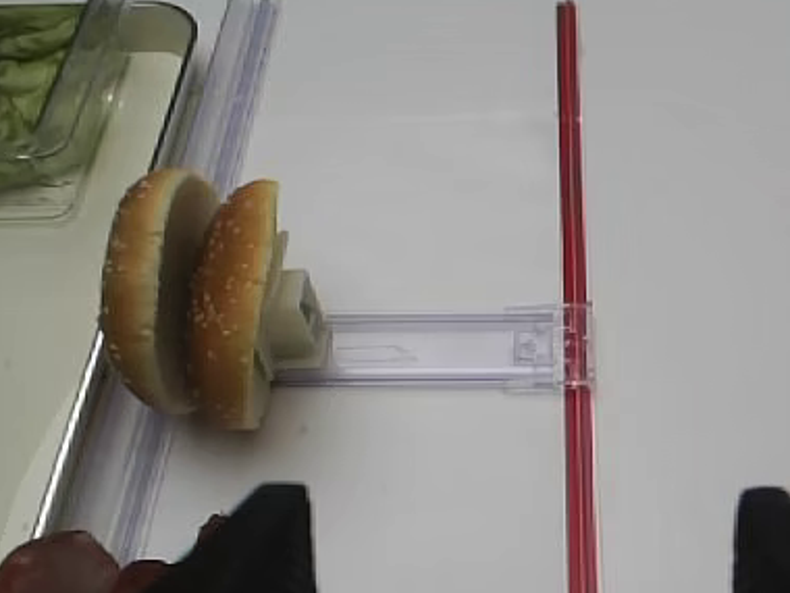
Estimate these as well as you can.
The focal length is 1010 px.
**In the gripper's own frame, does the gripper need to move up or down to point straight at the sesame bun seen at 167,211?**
down

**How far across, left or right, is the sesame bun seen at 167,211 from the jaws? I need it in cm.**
left: 11.8 cm

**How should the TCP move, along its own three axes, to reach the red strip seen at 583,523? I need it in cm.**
right: 2.2 cm / down: 14.2 cm / forward: 21.1 cm

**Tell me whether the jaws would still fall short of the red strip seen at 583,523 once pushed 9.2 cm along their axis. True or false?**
true

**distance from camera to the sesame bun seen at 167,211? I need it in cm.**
34.1 cm

